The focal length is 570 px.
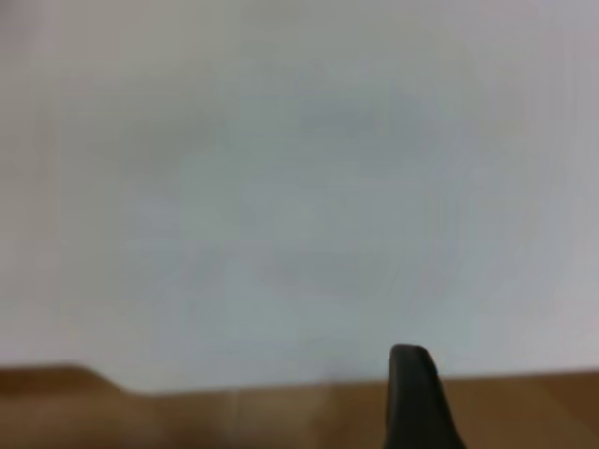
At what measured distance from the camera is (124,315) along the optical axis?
17.13 inches

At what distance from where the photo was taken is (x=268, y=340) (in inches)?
17.12

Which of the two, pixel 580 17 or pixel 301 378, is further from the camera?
pixel 580 17

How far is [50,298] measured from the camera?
436 millimetres

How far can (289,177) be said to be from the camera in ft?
1.516

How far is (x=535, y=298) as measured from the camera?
45.1 cm

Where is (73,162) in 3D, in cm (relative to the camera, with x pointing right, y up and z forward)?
(-17.6, 5.4, 45.7)

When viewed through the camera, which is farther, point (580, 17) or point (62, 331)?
point (580, 17)

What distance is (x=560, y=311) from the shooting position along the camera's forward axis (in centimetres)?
45.0

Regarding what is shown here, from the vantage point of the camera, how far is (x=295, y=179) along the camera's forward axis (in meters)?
0.462

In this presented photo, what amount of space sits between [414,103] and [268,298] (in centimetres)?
20.3

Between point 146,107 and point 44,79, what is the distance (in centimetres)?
8.6

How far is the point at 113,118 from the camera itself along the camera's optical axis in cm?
46.5

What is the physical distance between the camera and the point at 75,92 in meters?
0.468

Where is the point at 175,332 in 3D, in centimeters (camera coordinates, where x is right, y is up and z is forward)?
(-9.0, -7.9, 43.4)

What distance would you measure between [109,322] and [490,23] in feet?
1.312

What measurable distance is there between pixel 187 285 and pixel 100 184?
0.352 feet

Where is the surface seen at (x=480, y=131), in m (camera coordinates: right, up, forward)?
(0.155, 0.082, 0.477)

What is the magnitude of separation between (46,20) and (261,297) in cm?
29.3

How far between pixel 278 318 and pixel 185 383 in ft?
0.274
